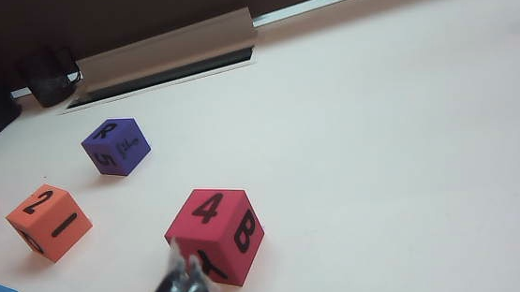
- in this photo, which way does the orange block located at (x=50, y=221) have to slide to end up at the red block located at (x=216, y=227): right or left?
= right
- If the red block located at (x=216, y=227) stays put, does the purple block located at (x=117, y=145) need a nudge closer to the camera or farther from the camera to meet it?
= closer
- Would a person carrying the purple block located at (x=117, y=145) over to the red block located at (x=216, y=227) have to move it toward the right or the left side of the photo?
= right
